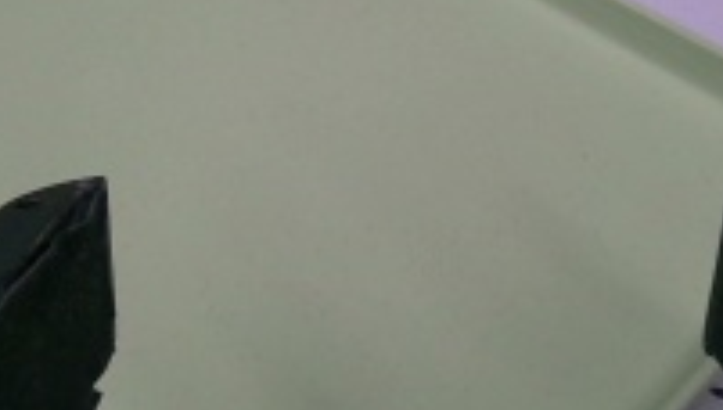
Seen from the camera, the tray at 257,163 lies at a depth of 22.6 cm.
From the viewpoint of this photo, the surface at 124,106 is 24.6 cm away.
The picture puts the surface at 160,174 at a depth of 22.7 cm.
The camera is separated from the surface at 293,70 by 24.8 cm.
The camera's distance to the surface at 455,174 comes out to 21.8 cm.
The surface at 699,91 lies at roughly 22.7 cm from the camera.
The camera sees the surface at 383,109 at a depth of 23.4 cm.
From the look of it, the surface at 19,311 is 7.0 cm from the camera.
